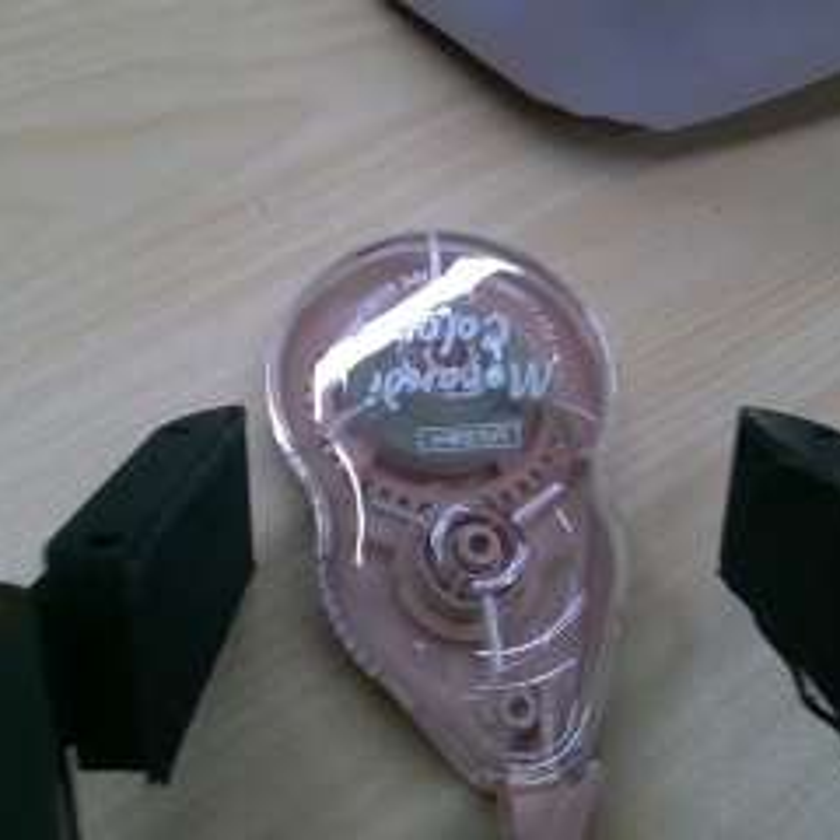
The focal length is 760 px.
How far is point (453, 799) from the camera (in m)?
0.096
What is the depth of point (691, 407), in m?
0.128
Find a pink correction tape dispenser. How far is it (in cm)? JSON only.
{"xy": [439, 376], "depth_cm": 10.9}
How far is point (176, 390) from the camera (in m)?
0.121
